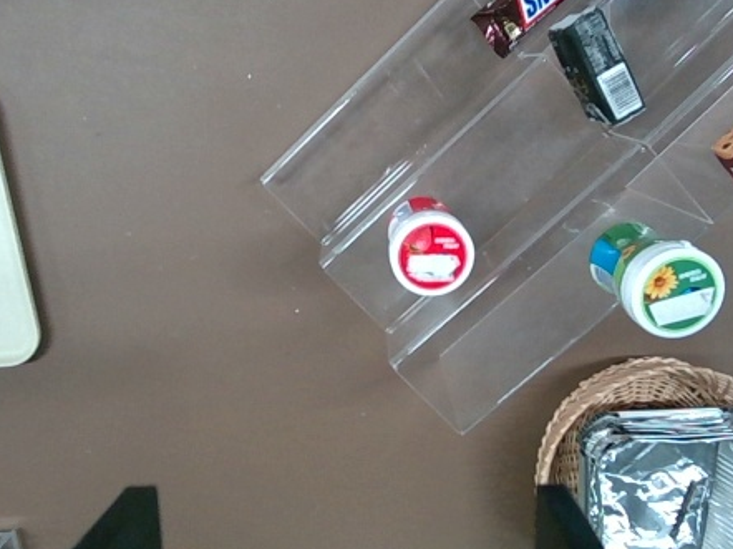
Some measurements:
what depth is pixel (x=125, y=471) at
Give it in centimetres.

roughly 65.9 cm

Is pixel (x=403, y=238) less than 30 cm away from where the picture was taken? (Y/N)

N

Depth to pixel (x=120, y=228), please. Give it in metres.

roughly 0.574 m

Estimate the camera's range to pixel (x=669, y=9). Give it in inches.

roughly 20.3 in

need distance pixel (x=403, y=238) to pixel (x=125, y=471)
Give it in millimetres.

roughly 428 mm

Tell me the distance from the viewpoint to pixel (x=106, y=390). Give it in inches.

roughly 24.4 in

